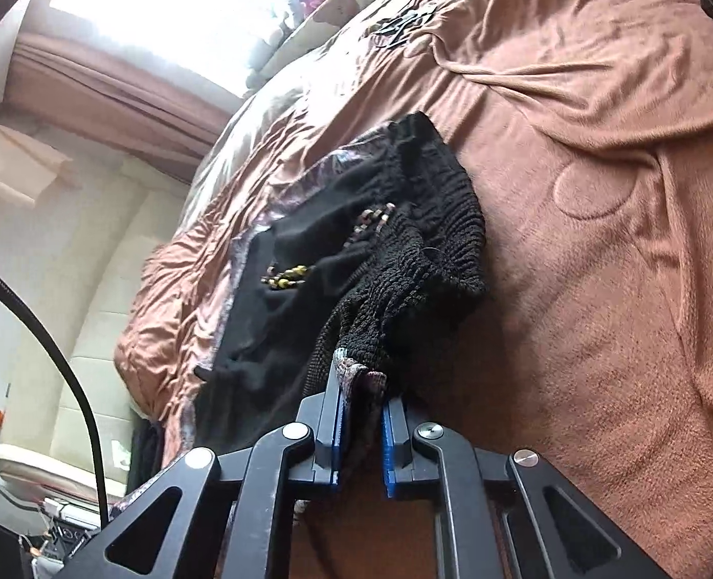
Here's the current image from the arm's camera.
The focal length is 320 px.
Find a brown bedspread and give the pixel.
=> 595,231
